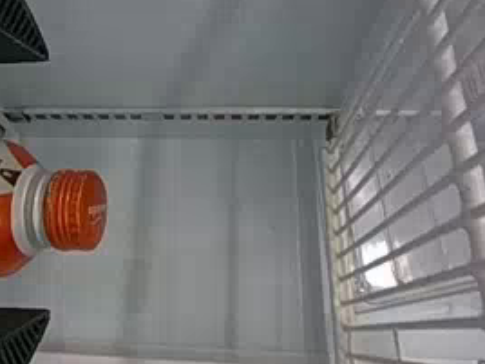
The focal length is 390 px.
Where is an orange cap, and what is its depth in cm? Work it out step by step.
Position in the image: (75, 200)
Endpoints: (75, 171), (75, 249)
Apparent size = 249 - 171 = 78 px
Actual size ≈ 3.5 cm
Depth = focal length × actual size / apparent size = 390 × 3.5 / 78 = 17.5 cm
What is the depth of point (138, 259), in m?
0.329
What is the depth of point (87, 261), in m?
0.331
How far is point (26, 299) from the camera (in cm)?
32.2
